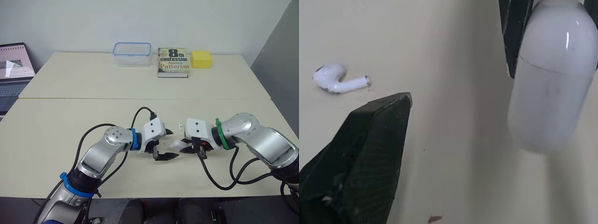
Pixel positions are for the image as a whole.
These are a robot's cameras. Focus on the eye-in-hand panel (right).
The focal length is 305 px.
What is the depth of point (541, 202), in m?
0.138
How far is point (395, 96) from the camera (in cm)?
9.5
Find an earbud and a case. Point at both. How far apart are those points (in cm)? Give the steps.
Earbud: pixel (331, 82), depth ≈ 17.1 cm
Case: pixel (553, 73), depth ≈ 7.5 cm
Difference across the image ≈ 10.6 cm
Depth difference = 17.1 - 7.5 = 9.6 cm
Total distance = √(difference across the image² + depth difference²) = √(10.6² + 9.6²) = 14.3 cm
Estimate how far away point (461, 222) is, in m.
0.133
